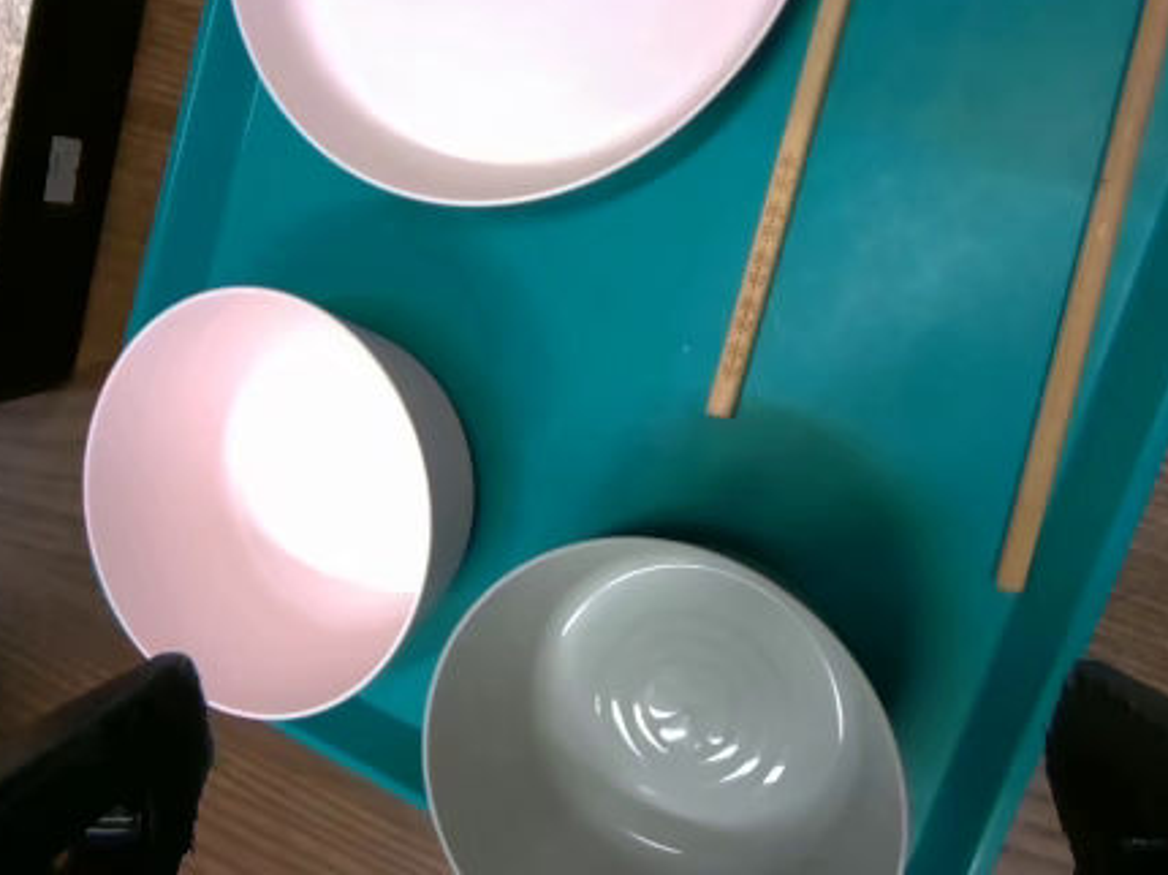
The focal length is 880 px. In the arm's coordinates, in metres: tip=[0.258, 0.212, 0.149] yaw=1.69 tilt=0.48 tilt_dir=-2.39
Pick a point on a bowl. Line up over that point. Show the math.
Bowl: pixel (661, 713)
Where the gripper would land: (791, 487)
Gap right in the picture ≈ -0.035 m
Gap up in the picture ≈ -0.067 m
Picture right, in the arm's axes = (cos(yaw), sin(yaw)) = (cos(1.69), sin(1.69)) = (-0.119, 0.993)
Picture up, in the arm's axes = (-sin(yaw), cos(yaw)) = (-0.993, -0.119)
Move = gap right × picture right + gap up × picture up = -0.035 × (-0.119, 0.993) + (-0.067) × (-0.993, -0.119) = (0.071, -0.027) m
Goal = tip + move = (0.258, 0.212) + (0.071, -0.027) = (0.329, 0.185) m
Length of the move = √(0.071² + (-0.027)²) = 0.076 m
Lined up before moving (within 0.02 m)? 0.076 ≥ 0.02, so no
